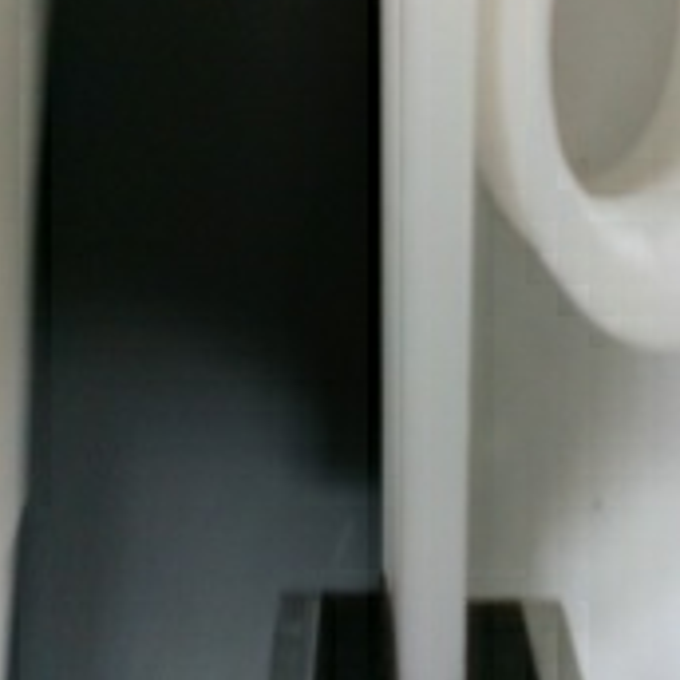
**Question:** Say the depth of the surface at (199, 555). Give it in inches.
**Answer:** roughly 4.7 inches

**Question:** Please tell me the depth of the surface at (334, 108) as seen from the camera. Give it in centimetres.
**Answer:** roughly 10.9 centimetres

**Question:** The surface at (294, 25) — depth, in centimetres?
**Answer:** roughly 10.7 centimetres

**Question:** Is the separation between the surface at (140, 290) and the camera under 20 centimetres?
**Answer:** yes

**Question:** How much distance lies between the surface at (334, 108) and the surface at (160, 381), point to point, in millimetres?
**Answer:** roughly 42 millimetres

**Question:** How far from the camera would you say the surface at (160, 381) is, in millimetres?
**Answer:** roughly 115 millimetres

